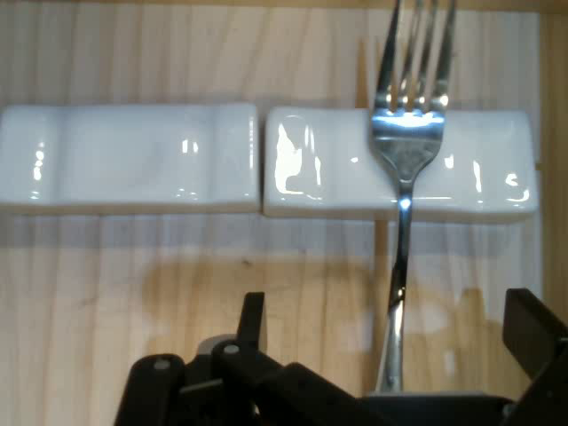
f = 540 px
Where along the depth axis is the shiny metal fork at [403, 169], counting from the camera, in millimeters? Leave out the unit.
206
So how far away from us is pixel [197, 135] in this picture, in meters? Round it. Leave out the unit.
0.21
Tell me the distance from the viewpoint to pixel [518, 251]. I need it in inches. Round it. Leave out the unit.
9
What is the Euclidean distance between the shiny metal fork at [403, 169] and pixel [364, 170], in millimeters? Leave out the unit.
15
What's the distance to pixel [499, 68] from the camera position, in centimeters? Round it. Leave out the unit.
23
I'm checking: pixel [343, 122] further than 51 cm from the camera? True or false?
false
